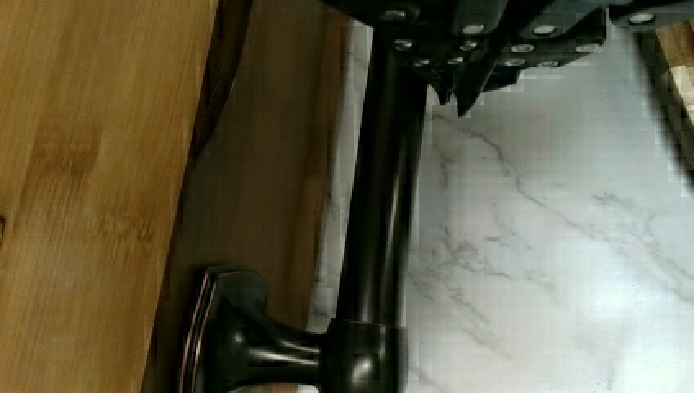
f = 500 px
Which would the camera see as farther away: pixel column 575, row 67 or pixel column 41, row 254? Use a full sentence.
Answer: From the camera's viewpoint, the farther of pixel column 575, row 67 and pixel column 41, row 254 is pixel column 575, row 67.
In this picture, how far from the camera is pixel column 529, row 105? Use a full sentence.
Answer: Pixel column 529, row 105 sits 0.240 meters from the camera.
Say the depth of pixel column 2, row 51. Use a full sentence.
Answer: The image puts pixel column 2, row 51 at a depth of 0.146 meters.
What's the depth to pixel column 112, row 333? Use a full sentence.
Answer: The estimated depth of pixel column 112, row 333 from the camera is 0.120 meters.
From the camera, how far is pixel column 344, row 212? Use a full sentence.
Answer: Looking through the camera, pixel column 344, row 212 is about 0.243 meters away.
Estimate the camera's range to pixel column 536, row 280. Use a full sentence.
Answer: Pixel column 536, row 280 is at a depth of 0.223 meters.
If you stretched a string from pixel column 536, row 280 straight to pixel column 112, row 333, how long would it be? Use a full sentence.
Answer: The actual distance between pixel column 536, row 280 and pixel column 112, row 333 is close to 0.172 meters.
